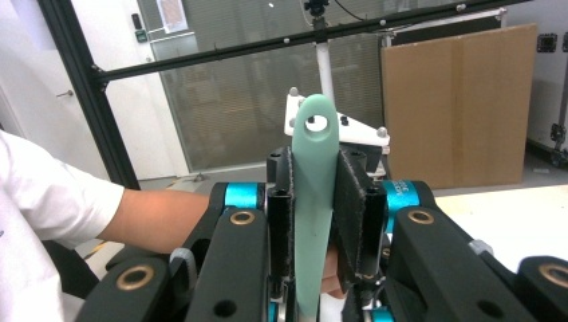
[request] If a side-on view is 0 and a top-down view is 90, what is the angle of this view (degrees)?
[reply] 19 degrees
